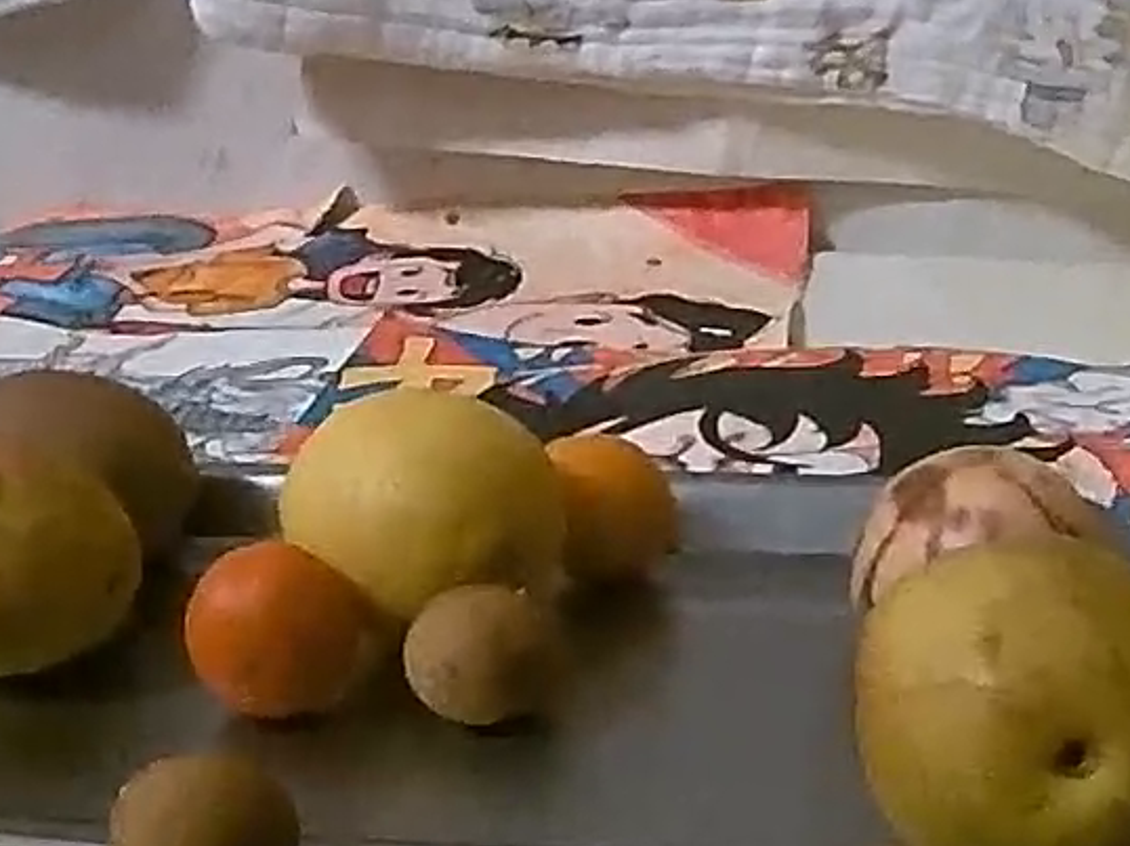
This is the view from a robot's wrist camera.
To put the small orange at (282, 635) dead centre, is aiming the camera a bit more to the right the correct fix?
No.
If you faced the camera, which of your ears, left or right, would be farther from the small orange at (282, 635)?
Left.
